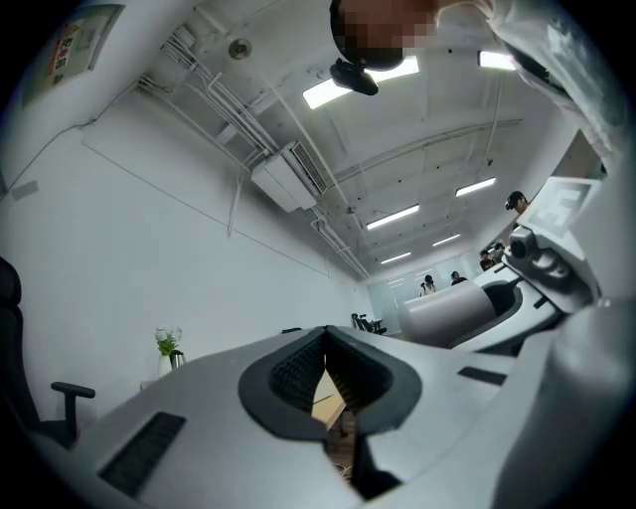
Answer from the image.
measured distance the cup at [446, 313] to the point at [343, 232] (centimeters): 468
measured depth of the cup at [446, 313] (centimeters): 11
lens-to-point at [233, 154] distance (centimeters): 166
